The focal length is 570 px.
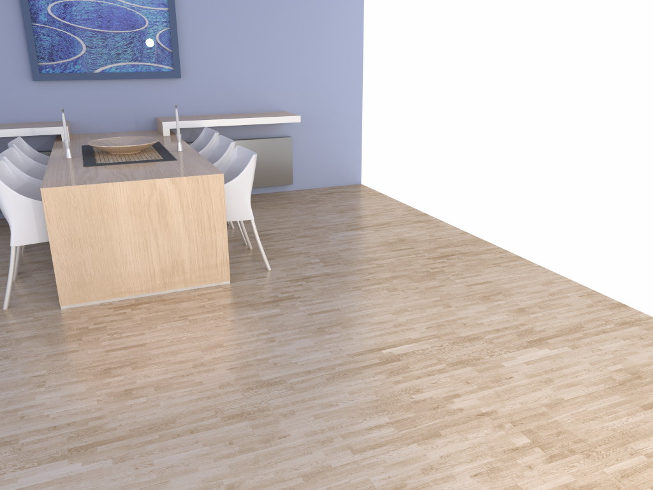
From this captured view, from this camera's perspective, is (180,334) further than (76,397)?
Yes

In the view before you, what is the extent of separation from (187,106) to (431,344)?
370 cm

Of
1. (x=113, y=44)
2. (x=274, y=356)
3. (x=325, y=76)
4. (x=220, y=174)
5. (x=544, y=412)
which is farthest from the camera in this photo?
(x=325, y=76)

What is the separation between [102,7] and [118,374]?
11.9 ft

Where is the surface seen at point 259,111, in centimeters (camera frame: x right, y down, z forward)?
(-68, -135, 576)

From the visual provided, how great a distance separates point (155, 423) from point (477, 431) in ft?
4.19

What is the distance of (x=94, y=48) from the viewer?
496 centimetres

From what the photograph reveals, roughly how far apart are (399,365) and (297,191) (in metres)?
3.65

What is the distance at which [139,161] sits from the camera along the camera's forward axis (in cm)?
382

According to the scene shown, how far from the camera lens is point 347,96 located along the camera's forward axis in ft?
19.9

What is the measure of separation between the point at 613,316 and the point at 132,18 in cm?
450

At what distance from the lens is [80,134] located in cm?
512

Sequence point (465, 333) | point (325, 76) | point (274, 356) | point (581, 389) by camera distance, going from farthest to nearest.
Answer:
point (325, 76) > point (465, 333) > point (274, 356) > point (581, 389)

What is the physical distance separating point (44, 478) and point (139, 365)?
759 millimetres

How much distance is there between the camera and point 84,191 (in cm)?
315

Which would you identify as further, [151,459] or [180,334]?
[180,334]

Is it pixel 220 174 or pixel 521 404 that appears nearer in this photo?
pixel 521 404

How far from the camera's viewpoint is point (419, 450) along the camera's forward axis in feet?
6.91

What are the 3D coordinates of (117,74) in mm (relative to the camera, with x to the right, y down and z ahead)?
(-1880, -1536, 5092)

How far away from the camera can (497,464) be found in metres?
2.03

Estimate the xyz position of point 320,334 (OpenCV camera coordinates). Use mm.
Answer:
(-32, 472, 2979)

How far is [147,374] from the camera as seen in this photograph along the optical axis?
8.57 feet

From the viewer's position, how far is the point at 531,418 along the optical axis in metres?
2.29
